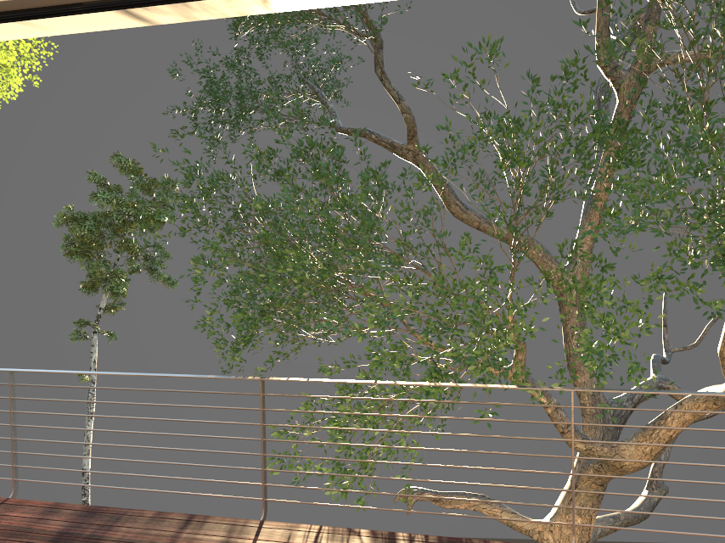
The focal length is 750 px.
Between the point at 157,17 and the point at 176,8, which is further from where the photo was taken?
the point at 157,17

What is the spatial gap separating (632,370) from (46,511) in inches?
170

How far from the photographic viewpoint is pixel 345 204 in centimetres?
741

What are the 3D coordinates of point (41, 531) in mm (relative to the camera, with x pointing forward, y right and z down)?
(4022, -1685, 1367)

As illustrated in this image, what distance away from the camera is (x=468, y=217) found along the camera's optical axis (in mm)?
11349

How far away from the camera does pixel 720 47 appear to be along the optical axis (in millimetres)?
5835

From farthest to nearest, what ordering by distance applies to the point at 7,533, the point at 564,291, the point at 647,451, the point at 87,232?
the point at 87,232 → the point at 647,451 → the point at 564,291 → the point at 7,533

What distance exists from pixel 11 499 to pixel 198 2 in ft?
10.3

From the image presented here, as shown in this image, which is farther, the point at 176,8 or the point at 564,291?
the point at 564,291

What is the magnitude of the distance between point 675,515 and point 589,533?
26.9ft

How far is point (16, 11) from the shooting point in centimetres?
323

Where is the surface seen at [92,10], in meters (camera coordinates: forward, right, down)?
(3.22, -1.13, -1.10)

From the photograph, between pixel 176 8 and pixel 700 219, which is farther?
pixel 700 219

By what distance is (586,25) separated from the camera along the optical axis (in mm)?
6796

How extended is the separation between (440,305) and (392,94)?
417cm

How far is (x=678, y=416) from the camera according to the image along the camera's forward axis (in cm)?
947

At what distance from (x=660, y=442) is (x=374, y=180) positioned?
17.4 ft

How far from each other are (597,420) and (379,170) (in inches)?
208

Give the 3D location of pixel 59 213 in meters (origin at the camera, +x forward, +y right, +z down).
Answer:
(22.17, -8.75, -1.68)

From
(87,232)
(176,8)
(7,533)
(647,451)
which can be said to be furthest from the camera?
(87,232)

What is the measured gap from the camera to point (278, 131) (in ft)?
28.2

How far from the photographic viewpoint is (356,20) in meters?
9.86

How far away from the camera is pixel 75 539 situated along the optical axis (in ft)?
12.8
